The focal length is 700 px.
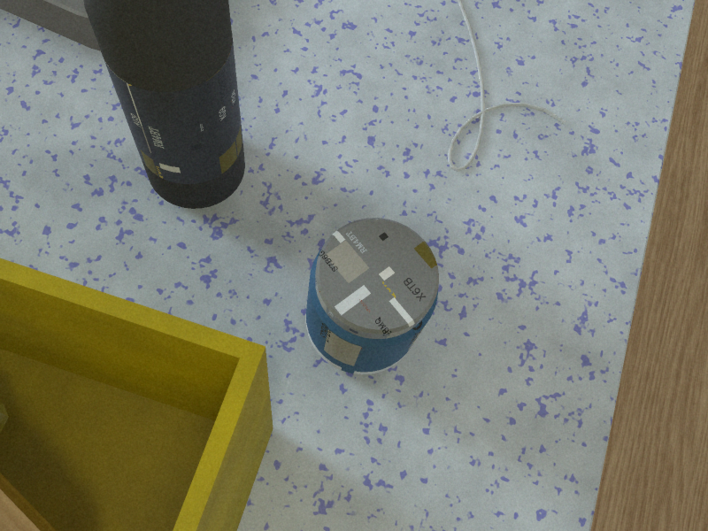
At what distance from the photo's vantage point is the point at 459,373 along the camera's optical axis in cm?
50.6

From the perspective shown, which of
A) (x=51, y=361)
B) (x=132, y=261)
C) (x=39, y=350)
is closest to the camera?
(x=39, y=350)

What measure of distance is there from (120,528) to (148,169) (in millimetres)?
244

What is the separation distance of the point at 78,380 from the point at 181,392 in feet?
0.38

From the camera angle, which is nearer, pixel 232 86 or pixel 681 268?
pixel 232 86

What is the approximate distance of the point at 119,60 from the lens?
377 mm

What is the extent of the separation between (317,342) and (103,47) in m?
0.23

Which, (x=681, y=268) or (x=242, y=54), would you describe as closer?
(x=242, y=54)

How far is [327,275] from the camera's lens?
0.42 metres

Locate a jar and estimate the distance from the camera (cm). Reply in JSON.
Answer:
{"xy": [370, 295], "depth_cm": 41.4}

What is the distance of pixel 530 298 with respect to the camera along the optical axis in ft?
1.75

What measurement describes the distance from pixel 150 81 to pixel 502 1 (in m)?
0.38

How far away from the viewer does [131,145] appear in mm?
549

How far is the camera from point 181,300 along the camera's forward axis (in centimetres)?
50.6

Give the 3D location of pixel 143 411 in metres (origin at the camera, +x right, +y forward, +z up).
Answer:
(-0.143, 0.472, -0.099)

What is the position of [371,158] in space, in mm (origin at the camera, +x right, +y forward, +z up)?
(14, 565, 87)

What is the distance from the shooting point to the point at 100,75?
0.57 meters

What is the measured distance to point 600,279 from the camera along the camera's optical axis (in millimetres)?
544
